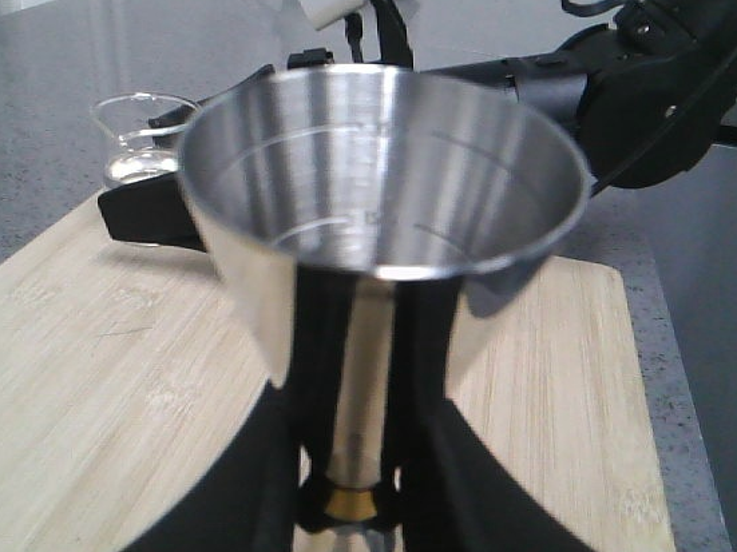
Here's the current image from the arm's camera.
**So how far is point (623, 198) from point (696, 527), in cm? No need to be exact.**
Approx. 26 centimetres

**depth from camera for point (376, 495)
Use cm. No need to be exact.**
Approx. 9 centimetres

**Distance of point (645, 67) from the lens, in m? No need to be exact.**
Approx. 0.26 metres

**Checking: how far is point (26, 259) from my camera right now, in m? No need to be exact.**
Approx. 0.30 metres

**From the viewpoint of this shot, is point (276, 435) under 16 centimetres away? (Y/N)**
Y

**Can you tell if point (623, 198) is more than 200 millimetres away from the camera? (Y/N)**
Y

